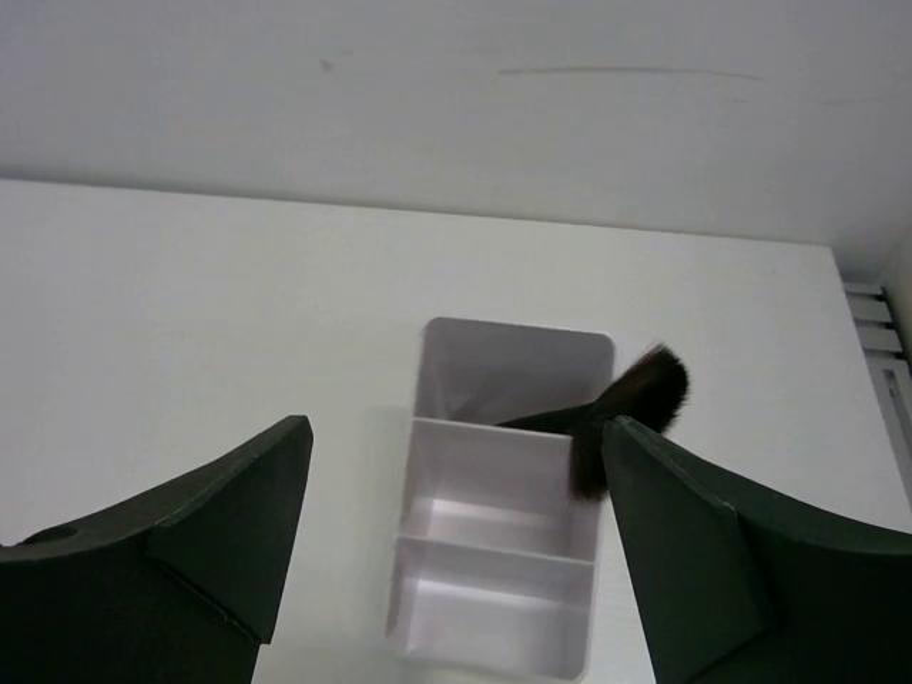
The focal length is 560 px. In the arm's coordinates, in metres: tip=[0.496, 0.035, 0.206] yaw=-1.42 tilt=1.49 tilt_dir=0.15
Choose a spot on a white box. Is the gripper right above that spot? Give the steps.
White box: at (492, 592)
Going straight down, the gripper lands at: (475, 607)
Gap right in the image ≈ 0.010 m
Gap up in the image ≈ 0.008 m
Image right, in the arm's axes = (cos(yaw), sin(yaw)) = (cos(-1.42), sin(-1.42)) = (0.150, -0.989)
Image up, in the arm's axes = (-sin(yaw), cos(yaw)) = (0.989, 0.150)
Move = gap right × image right + gap up × image up = 0.010 × (0.150, -0.989) + 0.008 × (0.989, 0.150) = (0.009, -0.009) m
Target = tip + move = (0.496, 0.035) + (0.009, -0.009) = (0.505, 0.026) m
Length of the move = √(0.009² + (-0.009)²) = 0.013 m
Lined up (within 0.02 m)? 0.013 < 0.02, so yes
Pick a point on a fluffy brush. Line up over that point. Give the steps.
Fluffy brush: at (650, 392)
Going straight down, the gripper lands at: (475, 607)
Gap right in the image ≈ 0.078 m
Gap up in the image ≈ 0.053 m
Image right, in the arm's axes = (cos(yaw), sin(yaw)) = (cos(-1.42), sin(-1.42)) = (0.150, -0.989)
Image up, in the arm's axes = (-sin(yaw), cos(yaw)) = (0.989, 0.150)
Move = gap right × image right + gap up × image up = 0.078 × (0.150, -0.989) + 0.053 × (0.989, 0.150) = (0.064, -0.069) m
Target = tip + move = (0.496, 0.035) + (0.064, -0.069) = (0.560, -0.034) m
Length of the move = √(0.064² + (-0.069)²) = 0.094 m
Lined up before the move (within 0.02 m)? 0.094 ≥ 0.02, so no
